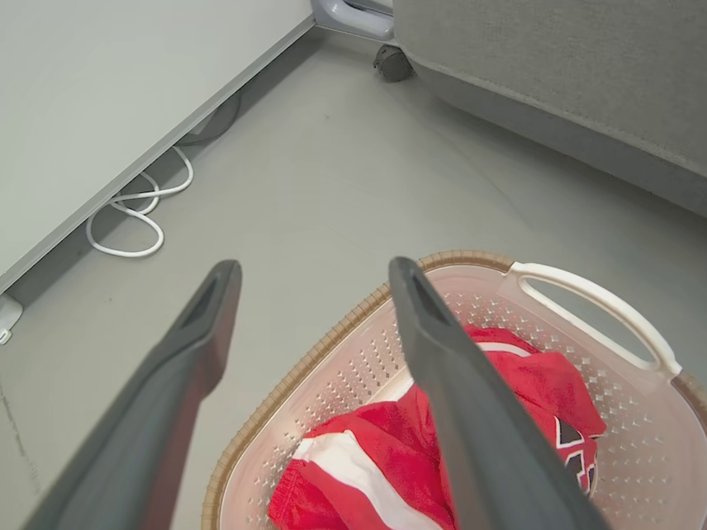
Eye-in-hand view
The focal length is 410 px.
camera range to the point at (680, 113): 32.8 cm.
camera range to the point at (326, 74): 68.7 cm.
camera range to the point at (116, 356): 49.5 cm.
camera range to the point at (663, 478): 26.6 cm.
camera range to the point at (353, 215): 54.0 cm.
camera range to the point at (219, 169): 62.1 cm.
